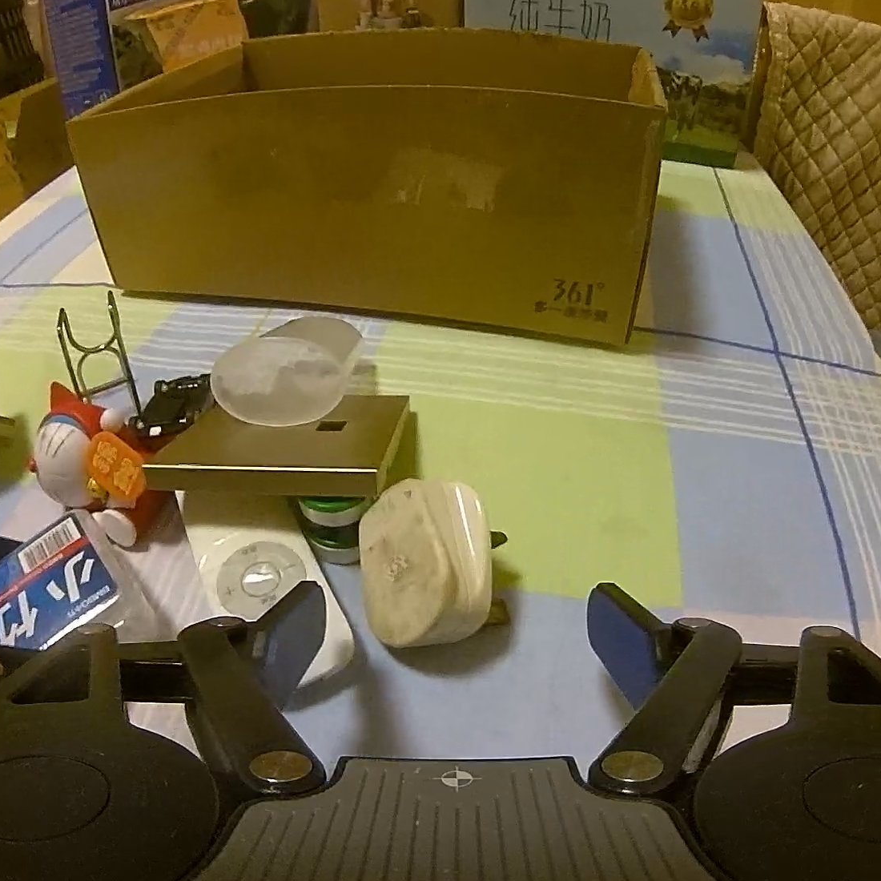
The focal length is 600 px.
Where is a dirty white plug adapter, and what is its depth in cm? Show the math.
Position in the image: (426, 561)
Edges: (423, 480), (431, 645)
Apparent size = sqrt((431 - 423)^2 + (645 - 480)^2) = 165 px
Actual size: about 5.0 cm
Depth = focal length * actual size / apparent size = 600 * 5.0 / 165 = 18.2 cm
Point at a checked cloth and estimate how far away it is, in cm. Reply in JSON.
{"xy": [698, 457], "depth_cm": 25.0}
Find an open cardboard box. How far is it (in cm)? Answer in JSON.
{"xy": [378, 193], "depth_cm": 26.4}
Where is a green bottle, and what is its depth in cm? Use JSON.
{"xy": [334, 525], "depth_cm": 20.1}
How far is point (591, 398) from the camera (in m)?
0.28
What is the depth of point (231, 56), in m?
0.39
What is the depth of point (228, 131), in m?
0.25
